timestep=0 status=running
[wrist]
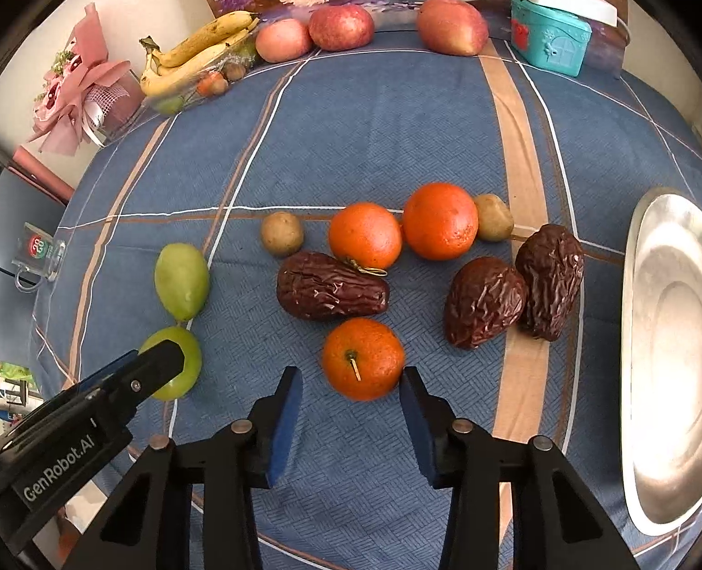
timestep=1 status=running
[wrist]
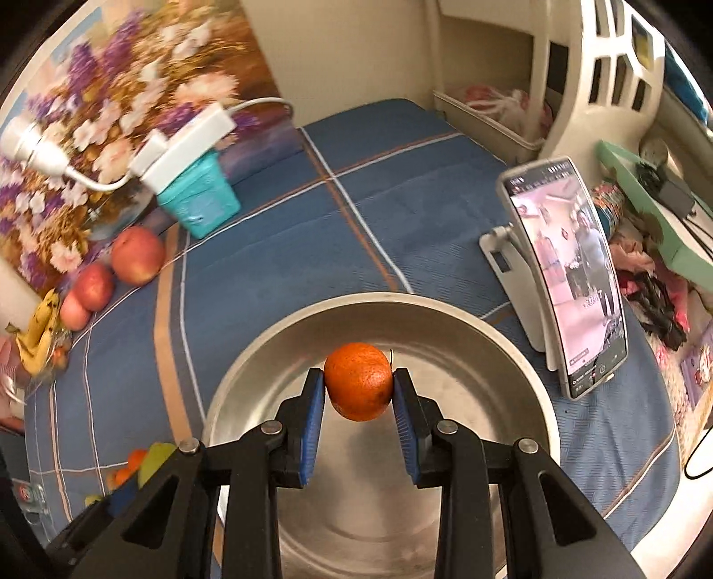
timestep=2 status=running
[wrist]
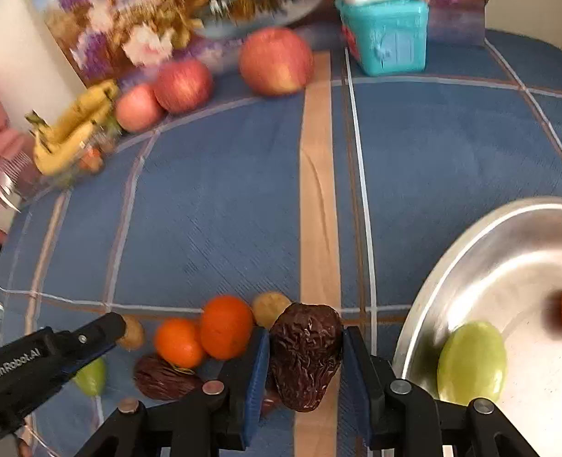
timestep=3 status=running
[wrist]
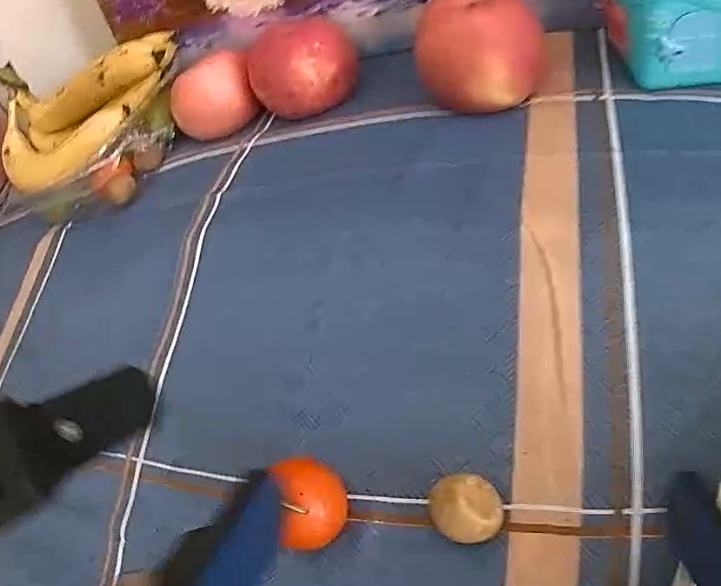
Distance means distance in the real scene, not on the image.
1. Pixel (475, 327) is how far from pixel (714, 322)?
About 9.6 centimeters
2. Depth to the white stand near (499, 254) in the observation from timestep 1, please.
About 20.0 centimeters
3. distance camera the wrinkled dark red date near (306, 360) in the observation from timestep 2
About 10.8 centimeters
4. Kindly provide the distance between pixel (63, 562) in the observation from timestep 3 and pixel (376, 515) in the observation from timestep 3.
About 19.4 centimeters
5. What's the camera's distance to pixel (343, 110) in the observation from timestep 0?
About 19.0 centimeters
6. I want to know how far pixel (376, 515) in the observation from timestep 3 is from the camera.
About 18.9 centimeters
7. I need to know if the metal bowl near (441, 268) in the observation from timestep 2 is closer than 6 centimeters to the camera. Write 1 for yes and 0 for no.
0
